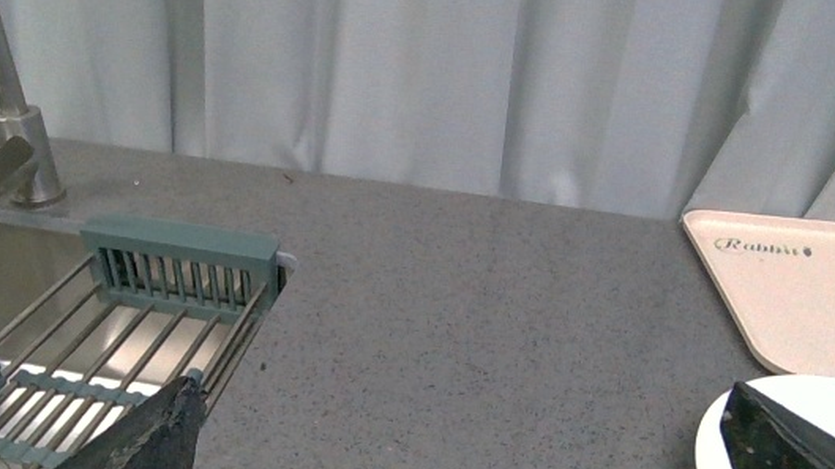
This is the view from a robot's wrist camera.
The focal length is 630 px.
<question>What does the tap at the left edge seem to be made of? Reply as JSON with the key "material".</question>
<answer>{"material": "metal"}</answer>
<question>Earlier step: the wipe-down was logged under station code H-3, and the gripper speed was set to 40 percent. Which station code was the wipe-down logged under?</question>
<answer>Station code H-3</answer>
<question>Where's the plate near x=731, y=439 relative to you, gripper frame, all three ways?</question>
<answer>41 mm right, then 1 mm down, then 9 mm back</answer>
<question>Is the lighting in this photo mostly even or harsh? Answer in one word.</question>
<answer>Even</answer>
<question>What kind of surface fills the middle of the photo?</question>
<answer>A speckled grey countertop</answer>
